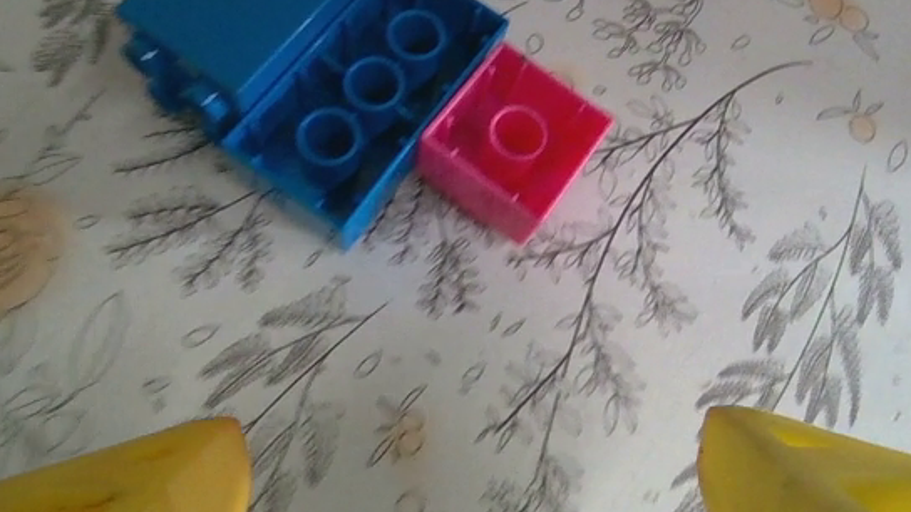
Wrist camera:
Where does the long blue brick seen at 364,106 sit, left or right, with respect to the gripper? Easy: left.
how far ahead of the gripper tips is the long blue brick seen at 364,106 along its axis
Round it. 7 centimetres or so.
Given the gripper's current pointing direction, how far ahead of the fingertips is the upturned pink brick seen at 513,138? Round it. Still 7 centimetres.
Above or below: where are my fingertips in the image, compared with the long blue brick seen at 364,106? The fingertips appear below the long blue brick seen at 364,106 in the image.
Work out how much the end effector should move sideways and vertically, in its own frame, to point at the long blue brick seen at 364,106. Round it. You'd move 2 centimetres to the left and 3 centimetres up.
